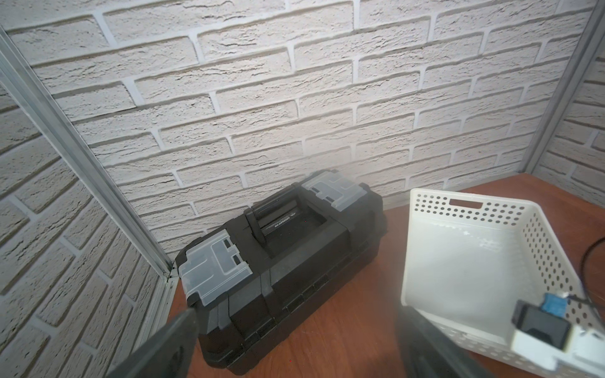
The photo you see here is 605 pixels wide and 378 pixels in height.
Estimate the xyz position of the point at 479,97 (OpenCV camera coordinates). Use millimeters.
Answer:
(478, -239, 558)

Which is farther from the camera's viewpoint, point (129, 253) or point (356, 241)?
point (129, 253)

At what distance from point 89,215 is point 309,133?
491 mm

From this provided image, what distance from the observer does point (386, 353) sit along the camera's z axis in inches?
15.17

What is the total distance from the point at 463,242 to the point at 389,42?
0.474 meters

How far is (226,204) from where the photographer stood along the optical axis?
1.947 feet

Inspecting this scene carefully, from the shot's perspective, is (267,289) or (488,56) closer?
(267,289)

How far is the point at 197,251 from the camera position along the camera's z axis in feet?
1.326

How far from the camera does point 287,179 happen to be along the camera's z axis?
0.595 meters

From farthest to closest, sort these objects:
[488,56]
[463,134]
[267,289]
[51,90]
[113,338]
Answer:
[463,134], [488,56], [113,338], [51,90], [267,289]

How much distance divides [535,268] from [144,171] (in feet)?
2.844

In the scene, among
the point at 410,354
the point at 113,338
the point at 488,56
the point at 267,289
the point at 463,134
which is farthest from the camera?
the point at 463,134

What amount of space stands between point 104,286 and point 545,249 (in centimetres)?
87.3

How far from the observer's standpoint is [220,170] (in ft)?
1.765

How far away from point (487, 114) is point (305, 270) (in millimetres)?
644

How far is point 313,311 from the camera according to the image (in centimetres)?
44.5

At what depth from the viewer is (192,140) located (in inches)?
19.13

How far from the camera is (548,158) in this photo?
65.4cm

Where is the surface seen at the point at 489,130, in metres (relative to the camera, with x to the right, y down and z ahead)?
(0.556, -0.174, 0.615)

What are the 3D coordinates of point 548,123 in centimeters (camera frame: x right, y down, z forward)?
(73.4, -19.9, 62.3)

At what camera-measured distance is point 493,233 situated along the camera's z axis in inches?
20.66

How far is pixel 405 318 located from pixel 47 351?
0.492 m

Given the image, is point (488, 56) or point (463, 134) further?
point (463, 134)
